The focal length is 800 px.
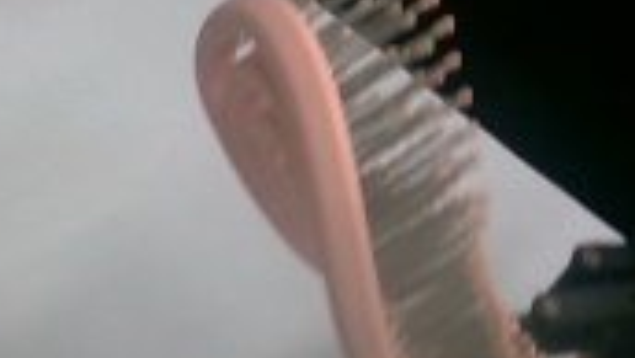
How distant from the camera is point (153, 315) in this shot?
33.1cm

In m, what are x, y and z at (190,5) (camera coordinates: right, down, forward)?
(-0.079, -0.107, 0.493)

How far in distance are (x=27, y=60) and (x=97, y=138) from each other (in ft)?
0.21

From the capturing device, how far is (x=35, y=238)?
1.098 ft

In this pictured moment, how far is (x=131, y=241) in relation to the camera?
1.158ft

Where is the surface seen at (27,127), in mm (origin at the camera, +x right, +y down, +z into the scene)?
(-140, -25, 377)

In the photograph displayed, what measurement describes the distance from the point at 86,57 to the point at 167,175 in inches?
3.55

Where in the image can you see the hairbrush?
[374, 230]

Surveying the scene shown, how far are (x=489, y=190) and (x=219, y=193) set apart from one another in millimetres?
169

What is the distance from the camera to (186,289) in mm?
347

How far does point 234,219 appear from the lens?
1.267ft

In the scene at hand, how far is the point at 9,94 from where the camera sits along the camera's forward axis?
0.39m

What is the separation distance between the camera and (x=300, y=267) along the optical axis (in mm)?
380

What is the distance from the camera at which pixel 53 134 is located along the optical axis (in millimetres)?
379
